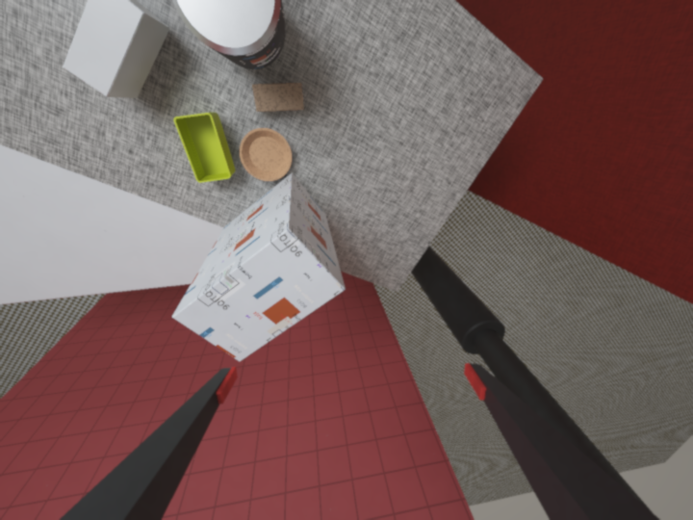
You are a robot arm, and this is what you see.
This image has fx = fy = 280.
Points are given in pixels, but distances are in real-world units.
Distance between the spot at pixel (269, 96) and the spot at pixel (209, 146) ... 94mm
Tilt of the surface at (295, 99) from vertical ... 90°
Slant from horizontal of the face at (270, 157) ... 0°
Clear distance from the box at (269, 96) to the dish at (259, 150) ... 16mm
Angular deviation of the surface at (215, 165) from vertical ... 90°
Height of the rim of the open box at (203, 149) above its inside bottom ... 29mm
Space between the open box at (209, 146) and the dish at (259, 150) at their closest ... 12mm
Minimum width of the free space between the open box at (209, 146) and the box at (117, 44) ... 44mm
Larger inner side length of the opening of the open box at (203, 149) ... 64mm
